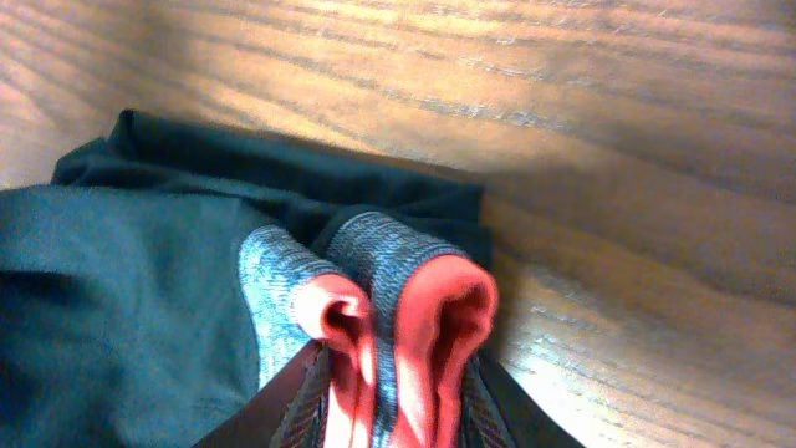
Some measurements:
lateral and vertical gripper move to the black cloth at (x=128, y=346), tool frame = 4.3 inches to the left, 1.7 inches down
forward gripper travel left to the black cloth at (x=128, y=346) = 2.2 inches
